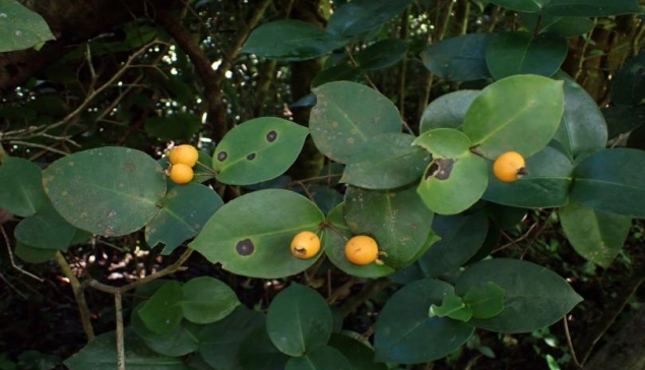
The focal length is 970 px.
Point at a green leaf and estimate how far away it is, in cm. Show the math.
Pixel: (259, 234)
Edges: (196, 250), (324, 217)
Span in the image = sqrt((324 - 196)^2 + (250 - 217)^2) = 132 px
Physical span ≈ 5.5 cm
Depth = focal length * physical span / span in the image = 970 * 5.5 / 132 = 40.4 cm
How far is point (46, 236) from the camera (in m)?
0.495
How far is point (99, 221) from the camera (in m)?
0.419
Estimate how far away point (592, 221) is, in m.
0.442
